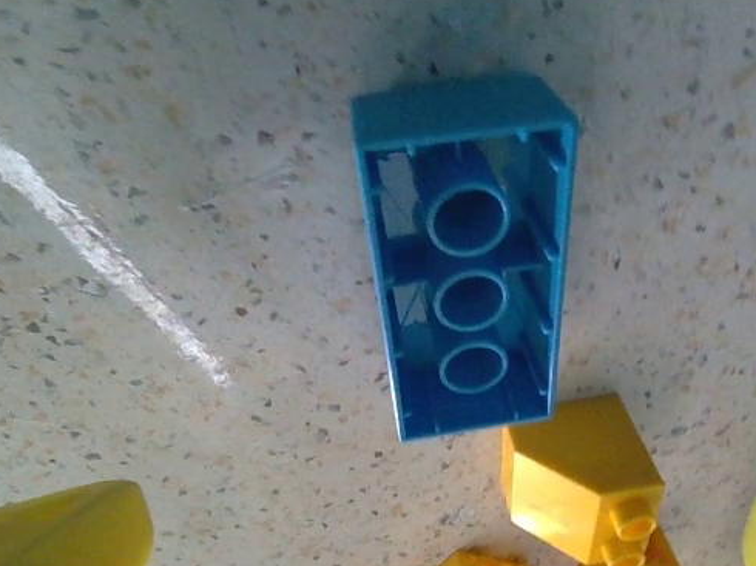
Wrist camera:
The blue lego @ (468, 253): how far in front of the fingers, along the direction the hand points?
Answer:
2.2 centimeters
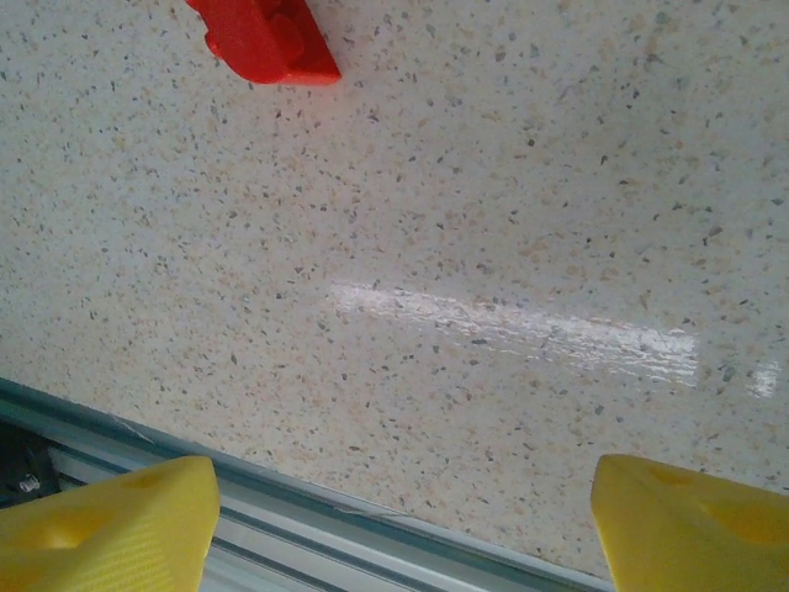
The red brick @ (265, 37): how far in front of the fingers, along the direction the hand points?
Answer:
9.1 centimeters
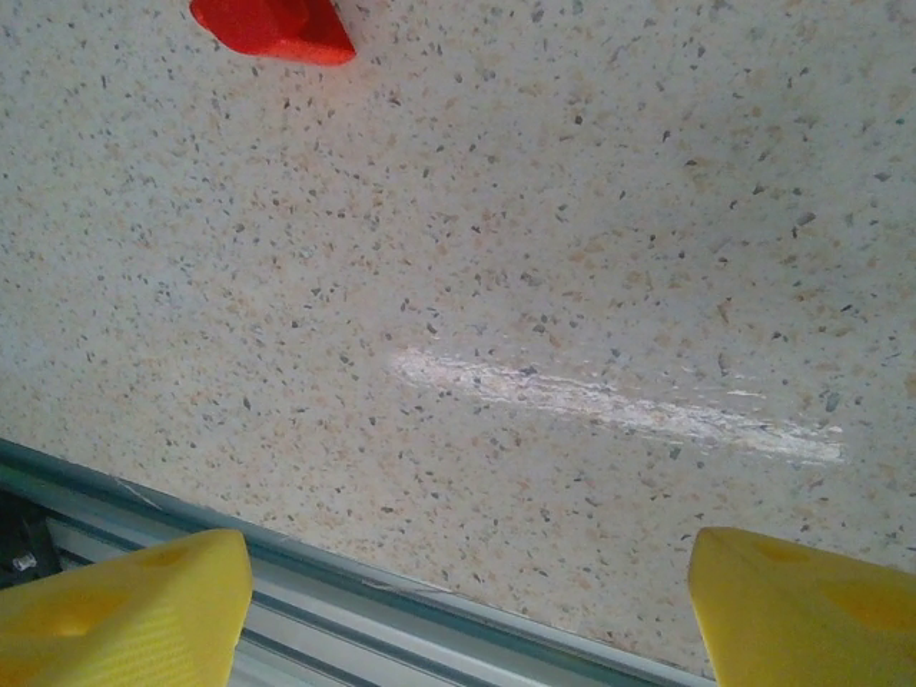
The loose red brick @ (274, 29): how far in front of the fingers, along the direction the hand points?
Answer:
8.9 centimeters
